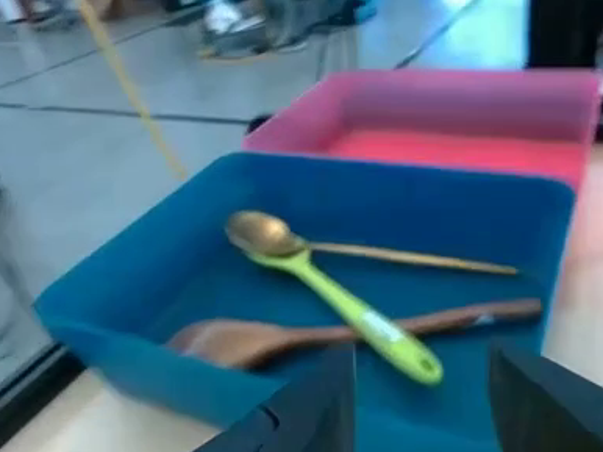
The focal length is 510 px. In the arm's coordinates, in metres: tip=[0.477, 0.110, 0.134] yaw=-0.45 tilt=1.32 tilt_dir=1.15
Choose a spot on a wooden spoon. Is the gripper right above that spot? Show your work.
Wooden spoon: at (333, 332)
Spot straight below the gripper: below the picture
Gap right in the picture ≈ -0.044 m
Gap up in the picture ≈ 0.139 m
Picture right, in the arm's axes = (cos(yaw), sin(yaw)) = (cos(-0.45), sin(-0.45)) = (0.900, -0.435)
Picture up, in the arm's axes = (-sin(yaw), cos(yaw)) = (0.435, 0.900)
Move = gap right × picture right + gap up × picture up = -0.044 × (0.900, -0.435) + 0.139 × (0.435, 0.900) = (0.021, 0.144) m
Goal = tip + move = (0.477, 0.110) + (0.021, 0.144) = (0.498, 0.254) m
Length of the move = √(0.021² + 0.144²) = 0.146 m
Lined up (within 0.02 m)? 0.146 ≥ 0.02, so no
